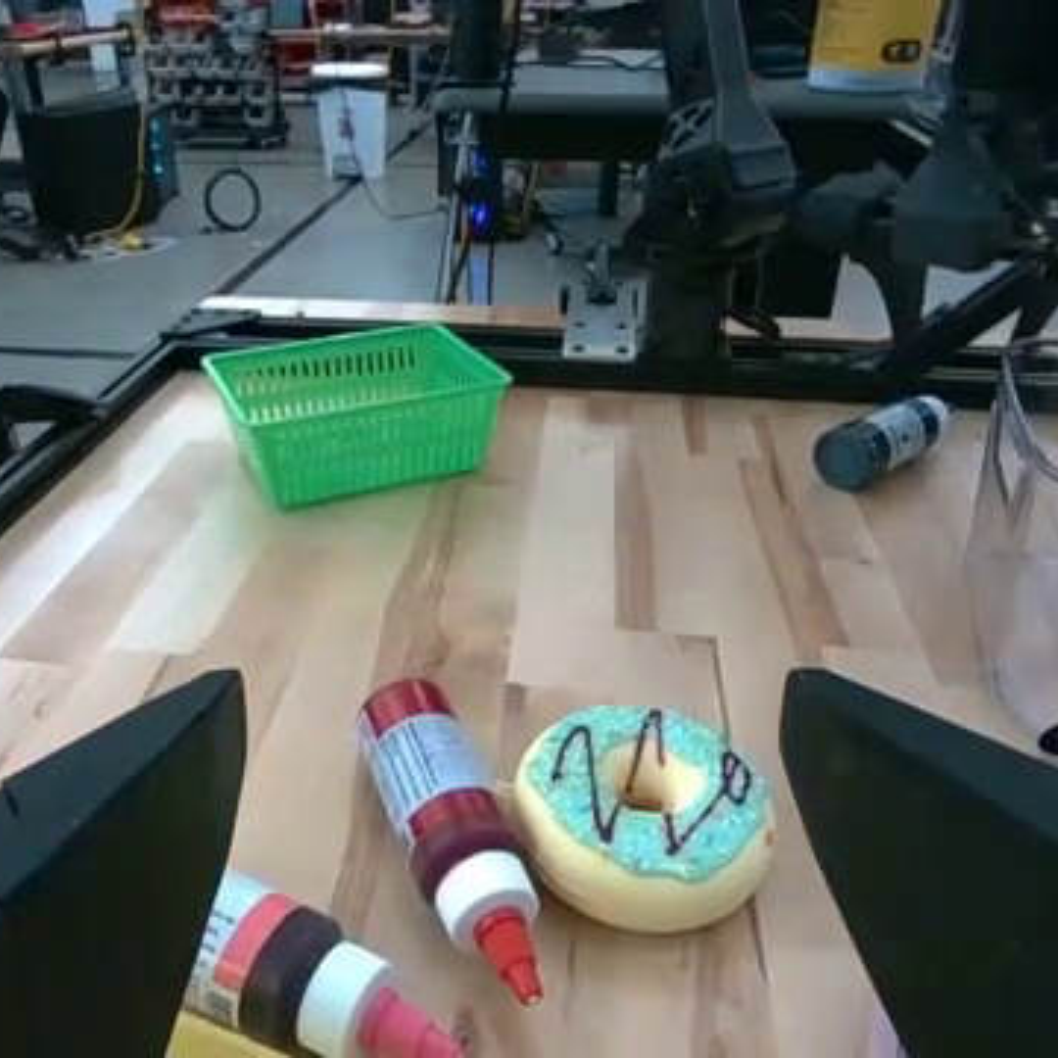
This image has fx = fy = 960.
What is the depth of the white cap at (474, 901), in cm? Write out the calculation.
Actual size ≈ 2.7 cm
Endpoints: (443, 917), (528, 876)
Apparent size = sqrt((528 - 443)^2 + (917 - 876)^2) = 94 px
Distance = focal length * actual size / apparent size = 960 * 2.7 / 94 = 27.6 cm
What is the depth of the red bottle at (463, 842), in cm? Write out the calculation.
Actual size ≈ 3.0 cm
Endpoints: (412, 865), (503, 825)
Apparent size = sqrt((503 - 412)^2 + (865 - 825)^2) = 99 px
Distance = focal length * actual size / apparent size = 960 * 3.0 / 99 = 29.1 cm
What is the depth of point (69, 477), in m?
0.554
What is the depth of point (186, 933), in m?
0.088
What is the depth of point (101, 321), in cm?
338.4
